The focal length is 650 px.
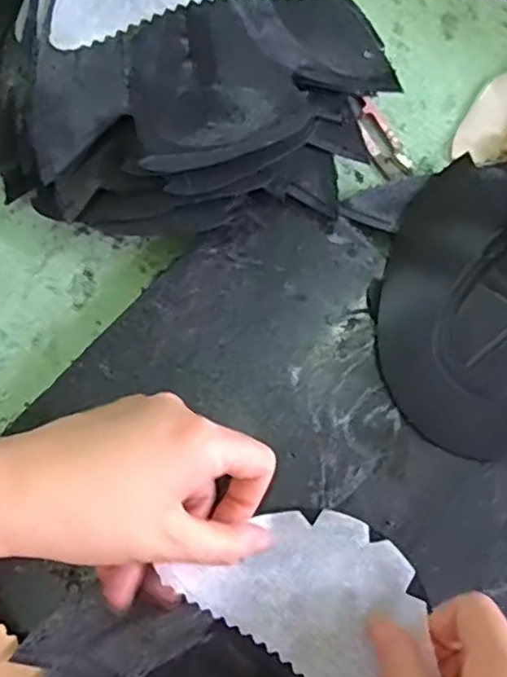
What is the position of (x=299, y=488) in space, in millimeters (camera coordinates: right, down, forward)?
(22, 75, 321)

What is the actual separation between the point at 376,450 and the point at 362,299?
81 millimetres

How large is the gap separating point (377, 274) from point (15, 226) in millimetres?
219

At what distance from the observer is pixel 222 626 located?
0.959ft

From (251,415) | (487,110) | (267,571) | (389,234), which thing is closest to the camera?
(267,571)

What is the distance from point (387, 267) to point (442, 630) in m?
0.184

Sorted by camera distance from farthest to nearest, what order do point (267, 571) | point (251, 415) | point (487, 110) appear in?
point (487, 110) → point (251, 415) → point (267, 571)

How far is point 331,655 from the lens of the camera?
0.289 m

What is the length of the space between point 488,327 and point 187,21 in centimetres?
23.0

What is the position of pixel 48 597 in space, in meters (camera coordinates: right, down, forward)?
(-0.097, 0.123, 0.301)

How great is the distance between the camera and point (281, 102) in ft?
1.100

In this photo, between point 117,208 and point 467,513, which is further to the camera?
point 117,208

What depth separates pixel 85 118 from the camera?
0.346 metres

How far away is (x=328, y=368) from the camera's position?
341mm

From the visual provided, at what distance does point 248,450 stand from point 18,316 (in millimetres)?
174

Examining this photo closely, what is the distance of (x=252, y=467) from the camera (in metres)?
0.291

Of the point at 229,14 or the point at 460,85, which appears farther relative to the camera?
the point at 460,85

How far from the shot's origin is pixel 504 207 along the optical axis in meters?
0.384

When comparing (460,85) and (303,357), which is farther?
(460,85)

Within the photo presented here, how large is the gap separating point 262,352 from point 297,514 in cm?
8.5

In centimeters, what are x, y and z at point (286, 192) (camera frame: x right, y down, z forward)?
(1.8, -8.1, 36.9)

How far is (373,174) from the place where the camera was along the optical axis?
408 mm

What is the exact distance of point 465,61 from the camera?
439 millimetres
